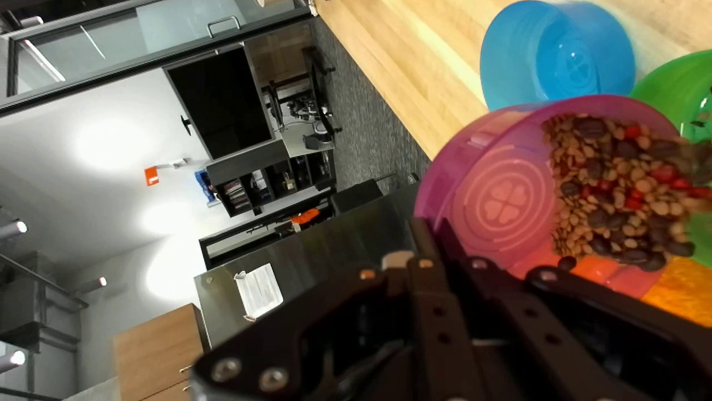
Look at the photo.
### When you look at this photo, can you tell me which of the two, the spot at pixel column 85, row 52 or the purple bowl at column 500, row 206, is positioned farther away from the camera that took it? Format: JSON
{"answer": "spot at pixel column 85, row 52"}

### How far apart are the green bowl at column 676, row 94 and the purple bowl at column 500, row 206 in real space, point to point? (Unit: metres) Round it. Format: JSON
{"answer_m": 0.13}

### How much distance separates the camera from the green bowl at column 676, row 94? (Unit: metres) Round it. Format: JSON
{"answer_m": 0.23}

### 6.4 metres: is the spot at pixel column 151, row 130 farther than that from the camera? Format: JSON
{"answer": false}

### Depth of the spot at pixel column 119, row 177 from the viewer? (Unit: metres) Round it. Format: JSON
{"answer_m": 4.36}

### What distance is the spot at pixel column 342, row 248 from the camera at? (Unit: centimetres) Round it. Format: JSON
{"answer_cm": 259}

